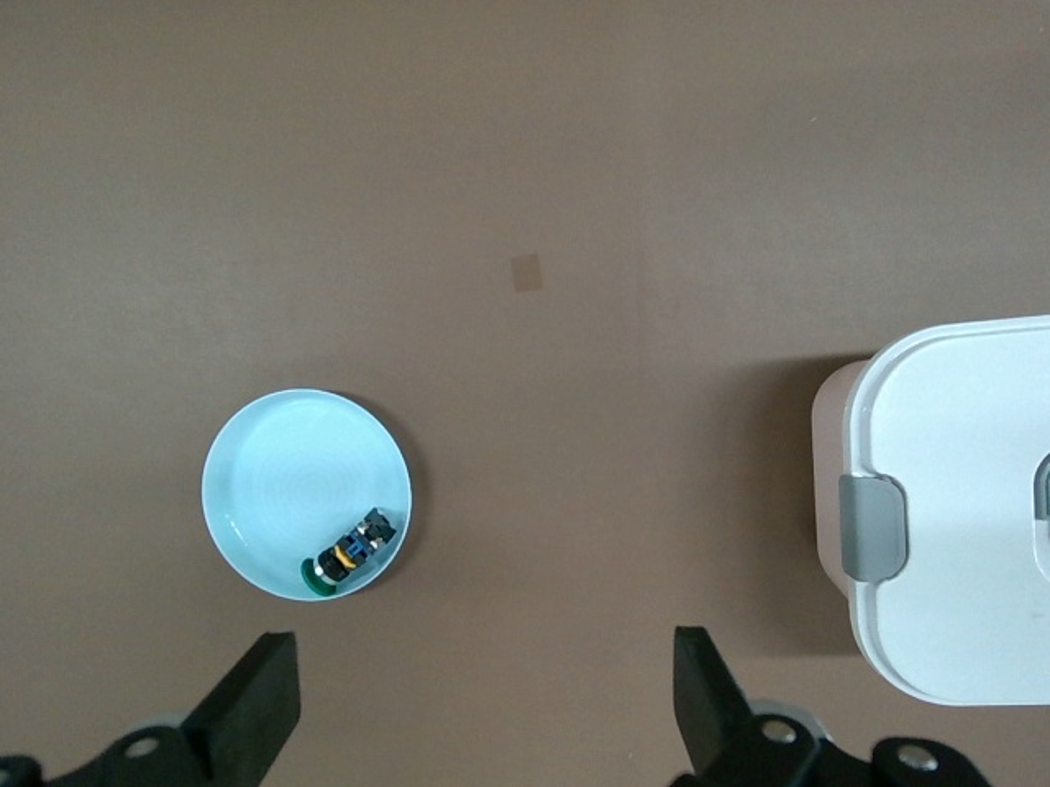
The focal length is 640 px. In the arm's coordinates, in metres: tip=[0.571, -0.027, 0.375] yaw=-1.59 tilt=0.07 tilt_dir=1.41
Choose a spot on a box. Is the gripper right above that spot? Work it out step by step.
Box: pixel (967, 510)
Where the gripper would land: (549, 438)
Offset right in the image ≈ 0.259 m
Offset up in the image ≈ -0.027 m
Image right, in the arm's axes = (cos(yaw), sin(yaw)) = (cos(-1.59), sin(-1.59)) = (-0.019, -1.000)
Image up, in the arm's axes = (-sin(yaw), cos(yaw)) = (1.000, -0.019)
Move = offset right × image right + offset up × image up = 0.259 × (-0.019, -1.000) + (-0.027) × (1.000, -0.019) = (-0.032, -0.258) m
Goal = tip + move = (0.571, -0.027) + (-0.032, -0.258) = (0.539, -0.285) m
Distance to move = √((-0.032)² + (-0.258)²) = 0.260 m
Lined up (within 0.02 m)? 0.260 ≥ 0.02, so no
